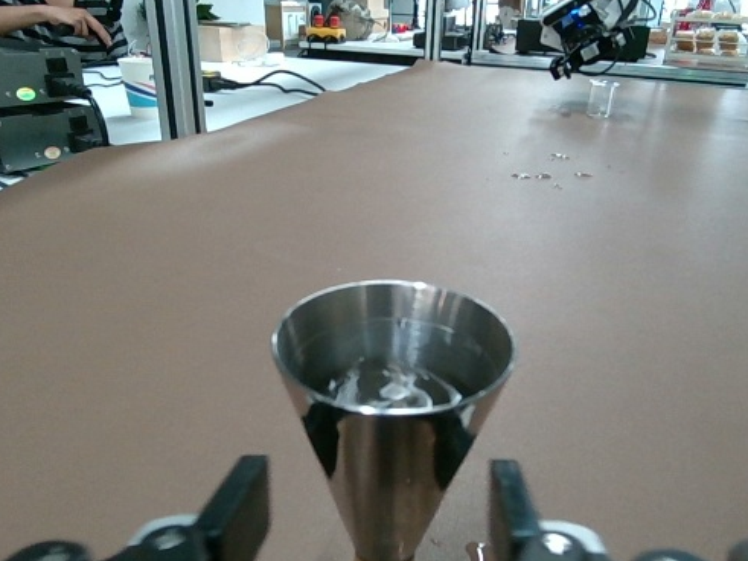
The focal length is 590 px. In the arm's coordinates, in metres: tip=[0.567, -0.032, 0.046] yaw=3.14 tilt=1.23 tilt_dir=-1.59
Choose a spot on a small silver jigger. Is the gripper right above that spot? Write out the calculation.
Small silver jigger: pixel (395, 366)
Spot straight below the gripper: (377, 504)
Offset right in the image ≈ 0.004 m
Offset up in the image ≈ -0.006 m, after correcting for the viewing angle (in raw pixels, the point is above the landing spot)
Image right, in the arm's axes = (cos(yaw), sin(yaw)) = (cos(3.14), sin(3.14)) = (-1.000, 0.002)
Image up, in the arm's axes = (-sin(yaw), cos(yaw)) = (-0.002, -1.000)
Move = offset right × image right + offset up × image up = 0.004 × (-1.000, 0.002) + (-0.006) × (-0.002, -1.000) = (-0.004, 0.006) m
Goal = tip + move = (0.567, -0.032) + (-0.004, 0.006) = (0.563, -0.026) m
Length of the move = √((-0.004)² + 0.006²) = 0.007 m
Lined up (within 0.02 m)? 0.007 < 0.02, so yes
